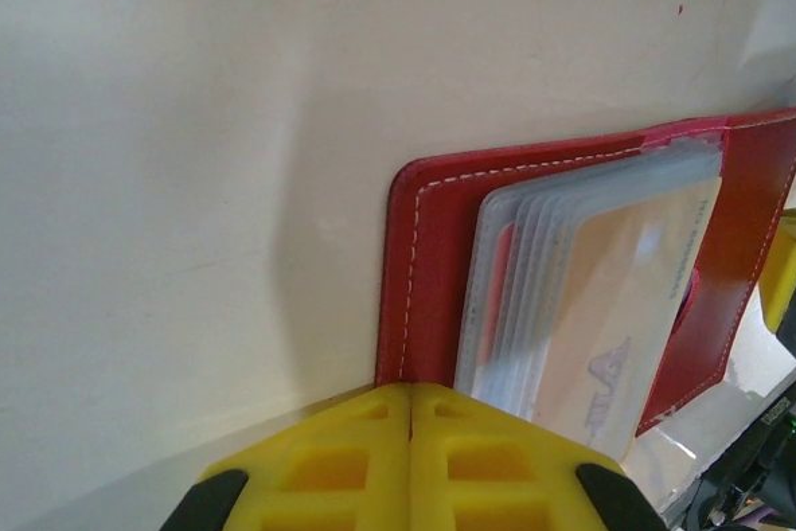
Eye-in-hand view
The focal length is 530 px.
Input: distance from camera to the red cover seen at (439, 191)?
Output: 7.8 cm.
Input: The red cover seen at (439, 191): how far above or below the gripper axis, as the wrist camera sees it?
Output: 4.1 cm up.
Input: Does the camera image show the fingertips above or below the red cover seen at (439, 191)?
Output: Below.
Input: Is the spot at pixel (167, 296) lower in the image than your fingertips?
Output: No.
